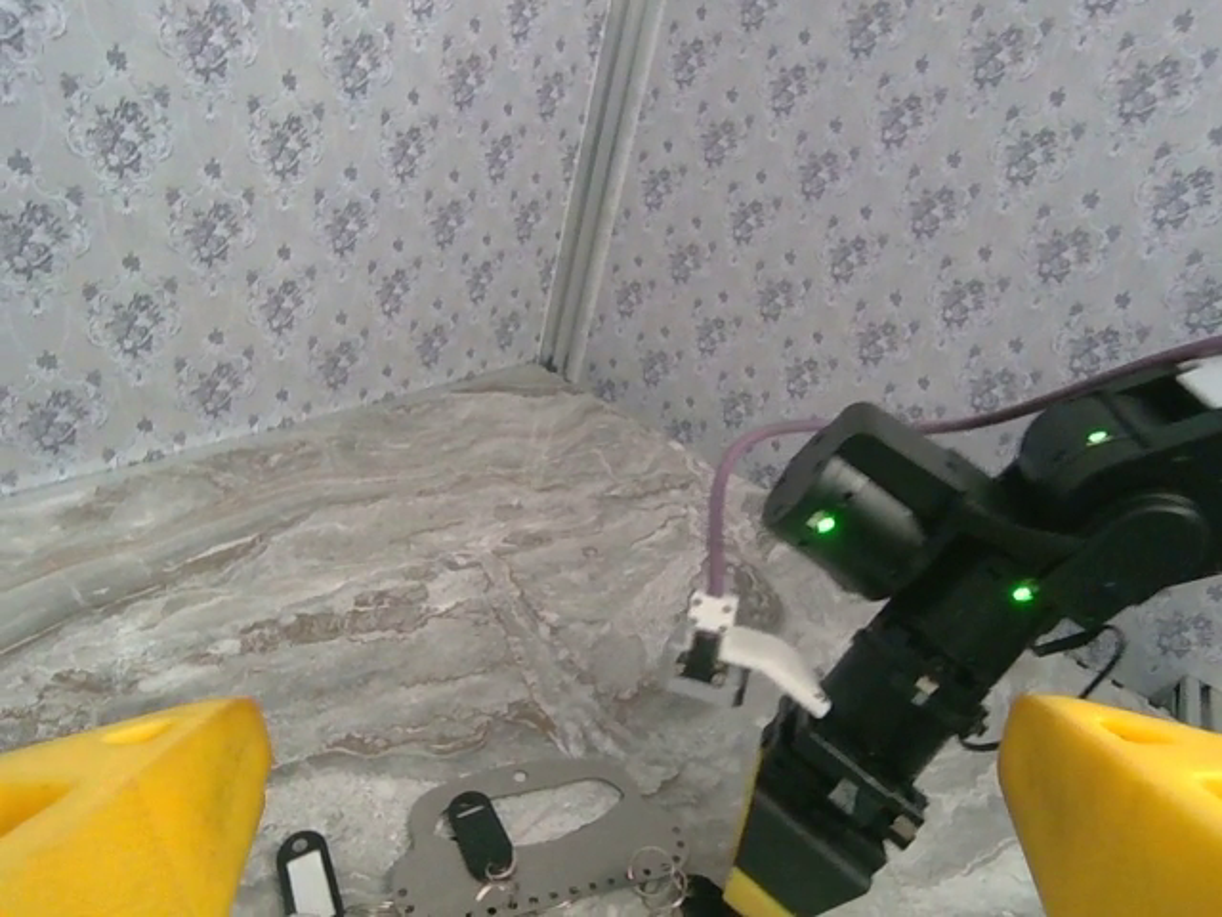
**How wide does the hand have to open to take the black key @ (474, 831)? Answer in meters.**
Best guess: 0.022m.

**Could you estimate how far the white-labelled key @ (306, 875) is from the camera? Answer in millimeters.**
I'd estimate 337mm.

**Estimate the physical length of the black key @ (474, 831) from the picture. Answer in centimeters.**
4.7cm end to end.

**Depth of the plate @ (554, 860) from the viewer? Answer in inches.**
14.6in or so.

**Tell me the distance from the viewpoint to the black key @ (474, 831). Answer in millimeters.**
Depth: 368mm.

